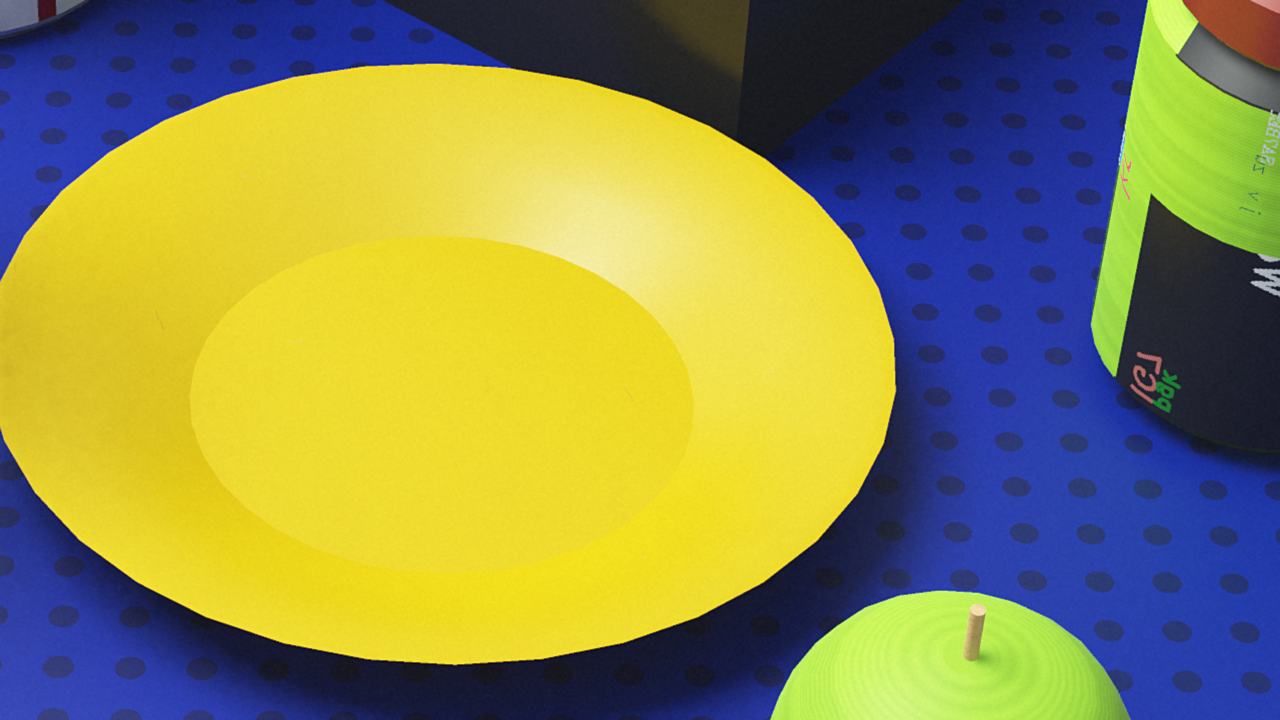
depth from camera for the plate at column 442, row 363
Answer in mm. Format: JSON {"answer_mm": 706}
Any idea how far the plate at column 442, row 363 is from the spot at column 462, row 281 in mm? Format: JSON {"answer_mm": 24}
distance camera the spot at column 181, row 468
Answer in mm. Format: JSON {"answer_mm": 676}
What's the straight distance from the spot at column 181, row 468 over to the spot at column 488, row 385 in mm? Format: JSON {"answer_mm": 62}
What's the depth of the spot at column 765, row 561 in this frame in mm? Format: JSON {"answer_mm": 650}
